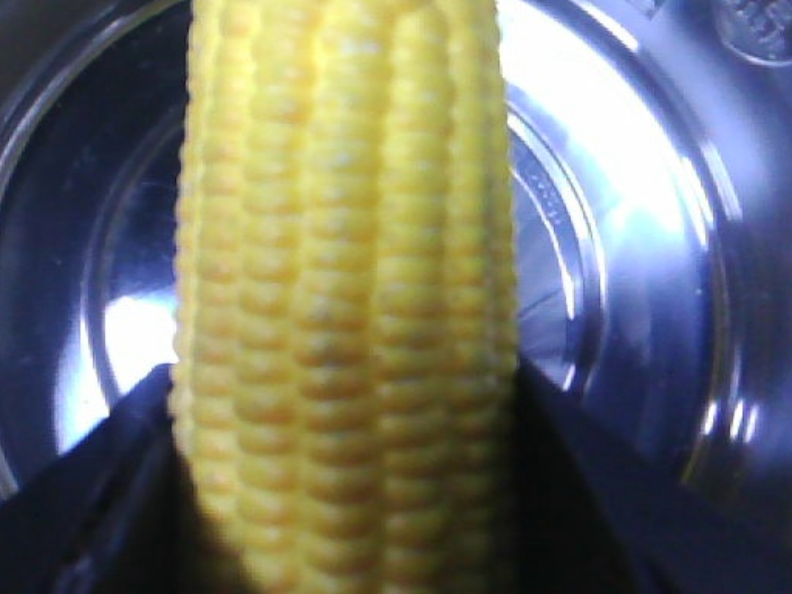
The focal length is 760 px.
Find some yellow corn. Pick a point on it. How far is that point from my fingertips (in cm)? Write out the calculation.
Where the fingertips would meet: at (342, 413), depth ≈ 11.7 cm
Yellow corn: at (344, 240), depth ≈ 8.2 cm
Ahead = object depth - fingertip depth = 8.2 - 11.7 = -3.5 cm
Right of the fingertips ≈ -0.1 cm
Down from the fingertips ≈ -2.8 cm
Distance = sqrt(ahead^2 + right^2 + down^2) = sqrt((-3.5)^2 + (-0.1)^2 + (-2.8)^2) = 4.5 cm
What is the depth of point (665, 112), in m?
0.184
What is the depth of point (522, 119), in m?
0.203
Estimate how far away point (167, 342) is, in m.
0.198
